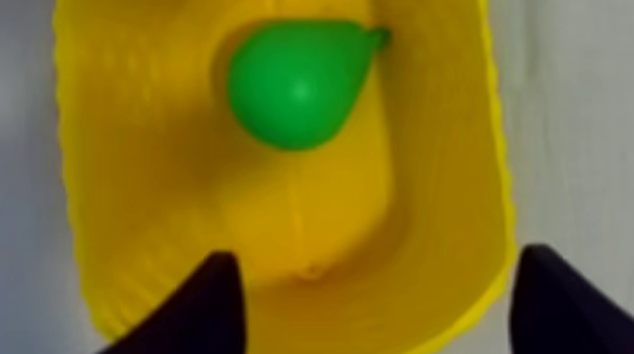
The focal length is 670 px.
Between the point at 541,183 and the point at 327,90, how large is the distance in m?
0.153

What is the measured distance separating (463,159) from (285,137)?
8.7cm

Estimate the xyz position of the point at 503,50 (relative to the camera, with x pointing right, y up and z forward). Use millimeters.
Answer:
(113, 76, 390)

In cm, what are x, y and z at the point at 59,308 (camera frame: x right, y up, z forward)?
(-16.8, -8.6, 40.6)

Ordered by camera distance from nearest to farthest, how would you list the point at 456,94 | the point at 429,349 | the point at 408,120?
the point at 429,349 → the point at 456,94 → the point at 408,120

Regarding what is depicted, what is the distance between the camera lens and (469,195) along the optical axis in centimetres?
30.7

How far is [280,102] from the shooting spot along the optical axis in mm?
320

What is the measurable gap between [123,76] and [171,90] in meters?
0.047

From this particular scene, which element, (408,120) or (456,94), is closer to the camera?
(456,94)

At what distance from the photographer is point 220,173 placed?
1.277 ft

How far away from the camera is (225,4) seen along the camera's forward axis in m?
0.379

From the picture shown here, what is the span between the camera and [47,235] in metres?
0.406

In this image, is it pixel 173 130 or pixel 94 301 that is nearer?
pixel 94 301

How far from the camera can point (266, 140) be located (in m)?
0.335

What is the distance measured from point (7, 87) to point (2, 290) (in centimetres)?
13.5

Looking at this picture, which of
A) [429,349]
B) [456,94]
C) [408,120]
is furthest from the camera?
[408,120]

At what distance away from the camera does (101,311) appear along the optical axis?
27.9cm

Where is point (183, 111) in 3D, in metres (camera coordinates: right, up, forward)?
(-0.077, 0.038, 0.383)

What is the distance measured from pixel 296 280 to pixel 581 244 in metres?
0.175

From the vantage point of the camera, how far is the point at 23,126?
0.407 m

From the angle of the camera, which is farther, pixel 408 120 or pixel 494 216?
pixel 408 120

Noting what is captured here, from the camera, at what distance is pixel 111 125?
317mm

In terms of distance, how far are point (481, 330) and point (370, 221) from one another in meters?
0.096
